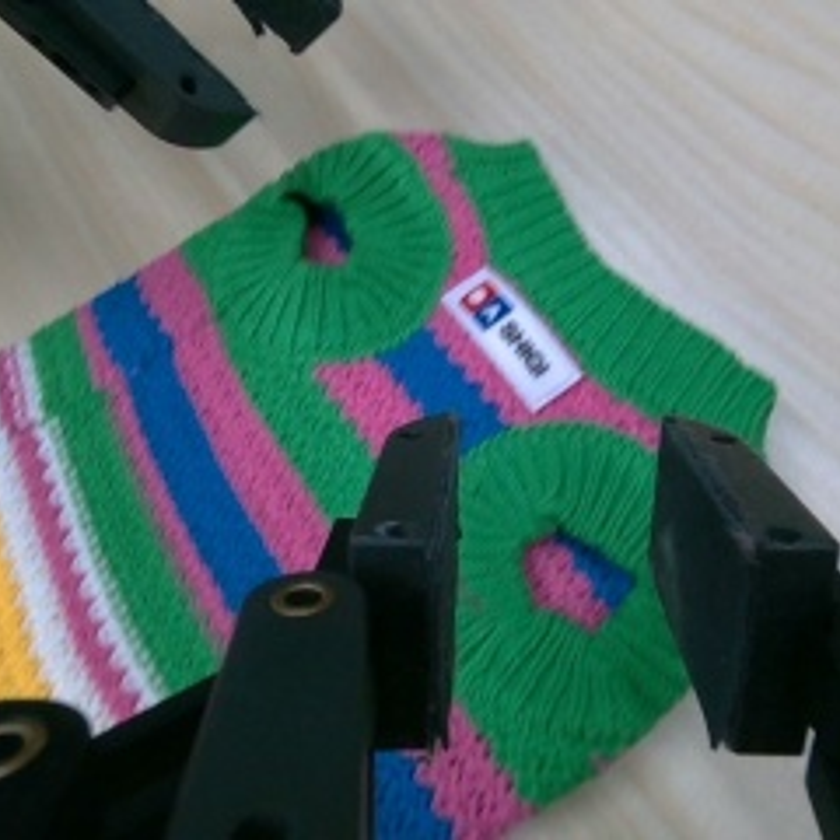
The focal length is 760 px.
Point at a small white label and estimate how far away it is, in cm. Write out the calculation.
Location: (495, 316)
Edge pixels: (490, 355), (538, 315)
Apparent span = √((538 - 490)² + (355 - 315)²) = 62 px
Real span ≈ 1.5 cm
Depth = focal length × real span / apparent span = 760 × 1.5 / 62 = 18.4 cm
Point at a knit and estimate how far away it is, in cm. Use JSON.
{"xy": [22, 547], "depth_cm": 17.5}
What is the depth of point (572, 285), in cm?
18.1
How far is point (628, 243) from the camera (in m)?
0.193
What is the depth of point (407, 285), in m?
0.187
